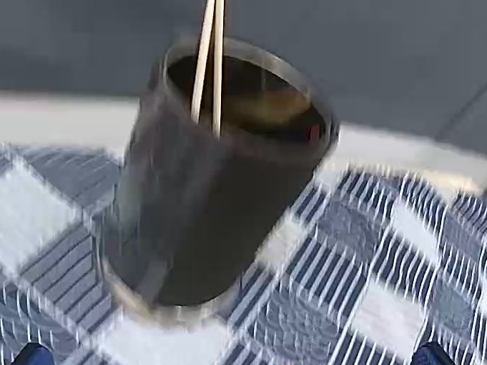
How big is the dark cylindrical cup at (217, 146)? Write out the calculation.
Actual size ≈ 18.7 cm
Edges: (119, 294), (277, 57)
Size in pixels = √((277 − 119)² + (294 − 57)²) = 285 px
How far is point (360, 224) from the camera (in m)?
0.448
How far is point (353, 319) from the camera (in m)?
0.368
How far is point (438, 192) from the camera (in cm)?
54.8
